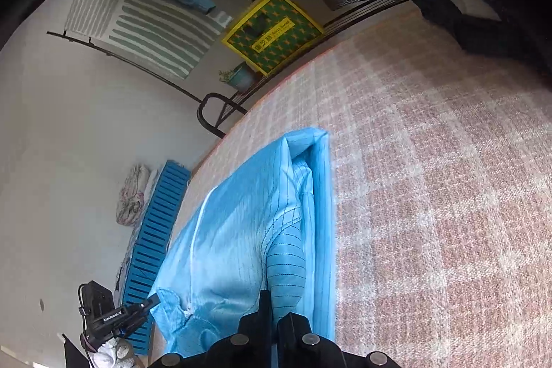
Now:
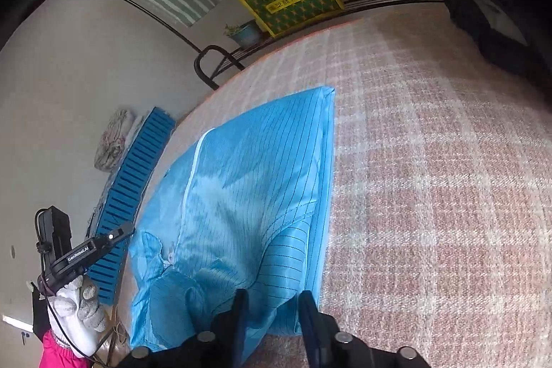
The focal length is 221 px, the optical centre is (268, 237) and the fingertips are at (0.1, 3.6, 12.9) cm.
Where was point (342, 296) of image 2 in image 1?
[356, 349]
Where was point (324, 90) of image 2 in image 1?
[316, 133]
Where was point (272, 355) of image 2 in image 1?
out of view
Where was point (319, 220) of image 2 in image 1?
[323, 268]
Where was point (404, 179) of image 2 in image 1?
[408, 219]
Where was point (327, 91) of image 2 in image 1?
[319, 134]
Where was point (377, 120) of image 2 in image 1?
[374, 156]
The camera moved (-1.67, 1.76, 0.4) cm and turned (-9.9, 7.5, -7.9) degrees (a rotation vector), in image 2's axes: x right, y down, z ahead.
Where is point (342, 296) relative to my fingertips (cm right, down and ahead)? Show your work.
In image 1: (356, 349)
Lens distortion: too large to triangulate
Depth: about 13.1 cm
Right of the camera: about 4.7 cm
Down from the camera: about 3.8 cm
Offset = (right, down, depth) - fingertips = (4.7, 3.8, 13.1) - (0.1, 3.6, 12.9) = (4.6, 0.2, 0.2) cm
If I closed now, would that point be between the fingertips? maybe
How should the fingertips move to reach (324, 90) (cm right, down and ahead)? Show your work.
In image 1: (316, 133)
Lens distortion: too large to triangulate
Depth: about 17.3 cm
Right of the camera: about 5.4 cm
Down from the camera: about -14.2 cm
Offset = (right, down, depth) - fingertips = (5.4, -14.2, 17.3) - (0.1, 3.6, 12.9) = (5.3, -17.8, 4.4) cm
If I closed now, would that point be between the fingertips? no
